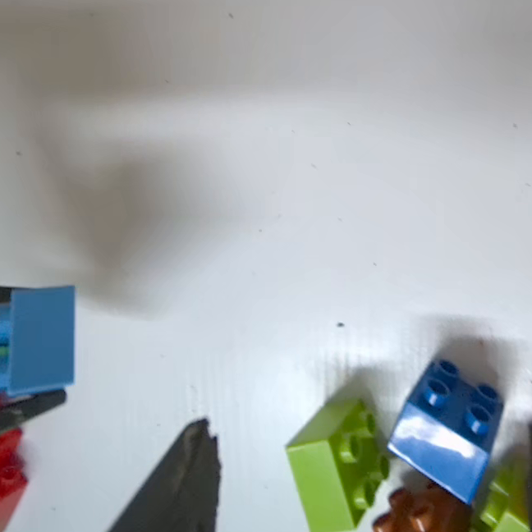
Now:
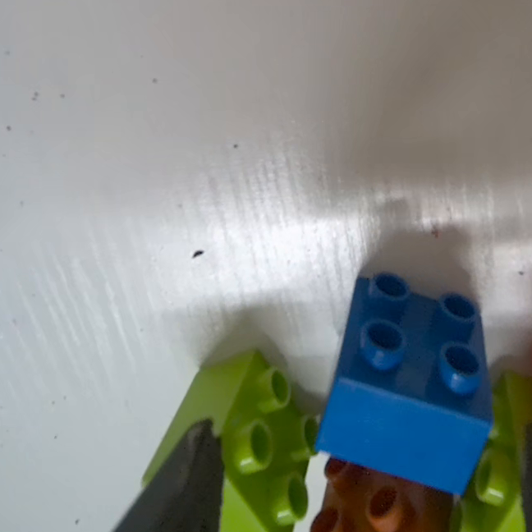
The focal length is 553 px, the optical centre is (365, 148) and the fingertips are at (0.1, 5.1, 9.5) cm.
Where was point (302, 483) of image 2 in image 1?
[374, 490]
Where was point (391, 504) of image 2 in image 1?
[425, 513]
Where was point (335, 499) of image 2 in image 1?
[391, 510]
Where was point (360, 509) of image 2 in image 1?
[406, 515]
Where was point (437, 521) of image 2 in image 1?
out of view
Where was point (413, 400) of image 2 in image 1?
[448, 430]
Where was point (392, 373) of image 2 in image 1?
[439, 411]
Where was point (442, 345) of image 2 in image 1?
[470, 403]
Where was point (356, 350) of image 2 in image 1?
[420, 391]
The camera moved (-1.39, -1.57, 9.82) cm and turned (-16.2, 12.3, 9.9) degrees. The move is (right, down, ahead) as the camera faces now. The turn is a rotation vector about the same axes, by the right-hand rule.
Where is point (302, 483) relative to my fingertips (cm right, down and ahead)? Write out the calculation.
In image 1: (374, 490)
Lens distortion: small
Corrected for the turn = (374, 490) rotated by (16.2, -12.3, -9.9) degrees = (300, 308)
Parallax in y = 308 - 483 = -175 px
Pixels from centre = 308 - 148 = 160 px
Depth = (focal length · move down - pixels from centre · move ahead) / parallax = (553 · (-1.57) - 160 · 9.82) / (-175) = (-868.21 - 1571.2) / (-175) = -2439.41 / (-175) = 13.9 cm
Right of the camera ≈ -1.6 cm
Down from the camera ≈ 7.9 cm
From the fingertips = (right, down, depth) - fingertips = (-1.6, 7.9, 13.9) - (0.1, 5.1, 9.5) = (-1.7, 2.8, 4.4) cm
Between the fingers? no
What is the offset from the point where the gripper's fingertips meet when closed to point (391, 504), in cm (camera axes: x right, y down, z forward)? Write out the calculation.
In image 1: (425, 513)
Lens distortion: small
Corrected for the turn = (425, 513) rotated by (16.2, -12.3, -9.9) degrees = (347, 314)
Parallax in y = 314 - 504 = -190 px
Pixels from centre = 314 - 148 = 166 px
Depth = (focal length · move down - pixels from centre · move ahead) / parallax = (553 · (-1.57) - 166 · 9.82) / (-190) = (-868.21 - 1630.12) / (-190) = -2498.33 / (-190) = 13.1 cm
Right of the camera ≈ 0.6 cm
Down from the camera ≈ 7.8 cm
From the fingertips = (right, down, depth) - fingertips = (0.6, 7.8, 13.1) - (0.1, 5.1, 9.5) = (0.5, 2.7, 3.6) cm
Between the fingers? no
